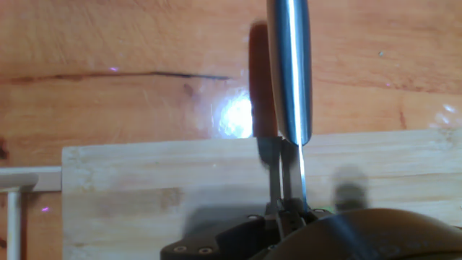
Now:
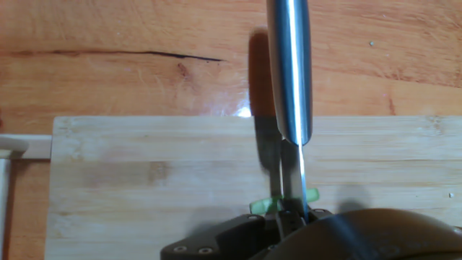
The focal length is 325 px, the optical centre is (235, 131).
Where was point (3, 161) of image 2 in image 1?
[13, 195]
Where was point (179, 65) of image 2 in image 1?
[185, 85]
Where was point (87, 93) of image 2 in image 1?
[93, 118]
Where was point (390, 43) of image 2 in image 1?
[399, 53]
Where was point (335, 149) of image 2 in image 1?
[347, 168]
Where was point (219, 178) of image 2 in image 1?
[232, 201]
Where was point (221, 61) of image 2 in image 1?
[228, 78]
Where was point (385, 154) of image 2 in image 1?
[398, 171]
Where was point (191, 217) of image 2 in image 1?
hidden
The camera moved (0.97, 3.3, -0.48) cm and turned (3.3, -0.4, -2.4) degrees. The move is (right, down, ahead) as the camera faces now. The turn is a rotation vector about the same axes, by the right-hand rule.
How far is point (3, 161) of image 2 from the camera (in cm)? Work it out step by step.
Same point in image 1: (13, 195)
Lens distortion: small
Without the rotation = (13, 195) rotated by (-3.3, 0.4, 2.4) degrees = (11, 205)
Disparity in y = 205 - 161 = 44 px
Pixels from centre = 205 - 131 = 74 px
Depth = (focal length * move down - pixels from centre * move ahead) / disparity = (325 * 3.3 - 74 * (-0.48)) / 44 = (1072.5 - (-35.52)) / 44 = 1108.02 / 44 = 25.2 cm
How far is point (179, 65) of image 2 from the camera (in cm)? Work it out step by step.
Same point in image 1: (185, 85)
Lens distortion: small
Without the rotation = (185, 85) rotated by (-3.3, 0.4, 2.4) degrees = (189, 102)
Disparity in y = 102 - 65 = 37 px
Pixels from centre = 102 - 131 = -29 px
Depth = (focal length * move down - pixels from centre * move ahead) / disparity = (325 * 3.3 - (-29) * (-0.48)) / 37 = (1072.5 - 13.92) / 37 = 1058.58 / 37 = 28.6 cm
